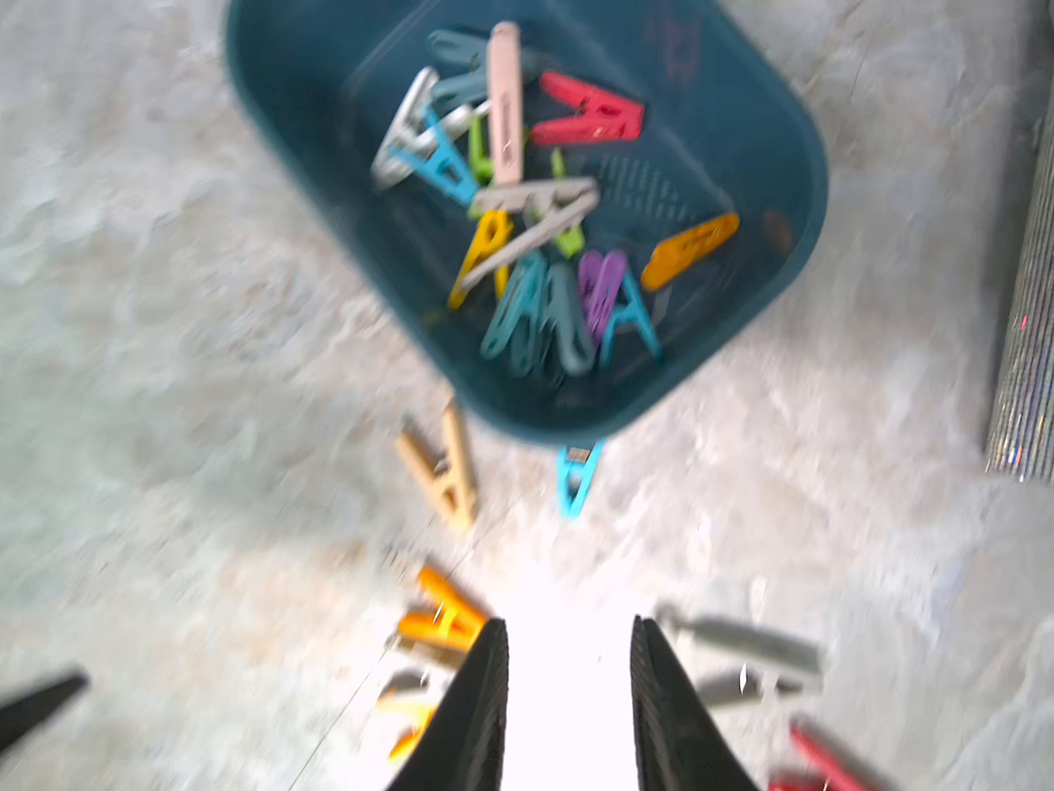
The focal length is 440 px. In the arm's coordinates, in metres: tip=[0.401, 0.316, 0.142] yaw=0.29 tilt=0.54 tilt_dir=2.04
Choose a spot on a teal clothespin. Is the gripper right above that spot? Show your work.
Teal clothespin: at (630, 314)
Where the gripper would land: (584, 515)
Error right in the image: about 0.023 m
Error up in the image: about 0.093 m
Image right, in the arm's axes = (cos(yaw), sin(yaw)) = (cos(0.29), sin(0.29)) = (0.958, 0.286)
Image up, in the arm's axes = (-sin(yaw), cos(yaw)) = (-0.286, 0.958)
Move = error right * image right + error up * image up = 0.023 * (0.958, 0.286) + 0.093 * (-0.286, 0.958) = (-0.005, 0.096) m
Goal = tip + move = (0.401, 0.316) + (-0.005, 0.096) = (0.396, 0.412) m
Length of the move = sqrt((-0.005)^2 + 0.096^2) = 0.096 m
Lined up (within 0.02 m)? 0.096 >= 0.02, so no
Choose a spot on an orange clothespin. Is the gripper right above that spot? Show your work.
Orange clothespin: at (691, 245)
Where the gripper would land: (584, 515)
Error right in the image: about 0.051 m
Error up in the image: about 0.122 m
Image right, in the arm's axes = (cos(yaw), sin(yaw)) = (cos(0.29), sin(0.29)) = (0.958, 0.286)
Image up, in the arm's axes = (-sin(yaw), cos(yaw)) = (-0.286, 0.958)
Move = error right * image right + error up * image up = 0.051 * (0.958, 0.286) + 0.122 * (-0.286, 0.958) = (0.014, 0.131) m
Goal = tip + move = (0.401, 0.316) + (0.014, 0.131) = (0.415, 0.447) m
Length of the move = sqrt(0.014^2 + 0.131^2) = 0.132 m
Lined up (within 0.02 m)? 0.132 >= 0.02, so no
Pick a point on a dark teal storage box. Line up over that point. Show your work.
Dark teal storage box: at (327, 61)
Where the gripper would land: (584, 515)
Error right in the image: about -0.138 m
Error up in the image: about 0.222 m
Image right, in the arm's axes = (cos(yaw), sin(yaw)) = (cos(0.29), sin(0.29)) = (0.958, 0.286)
Image up, in the arm's axes = (-sin(yaw), cos(yaw)) = (-0.286, 0.958)
Move = error right * image right + error up * image up = -0.138 * (0.958, 0.286) + 0.222 * (-0.286, 0.958) = (-0.196, 0.173) m
Goal = tip + move = (0.401, 0.316) + (-0.196, 0.173) = (0.205, 0.489) m
Length of the move = sqrt((-0.196)^2 + 0.173^2) = 0.261 m
Already lined up (within 0.02 m)? 0.261 >= 0.02, so no
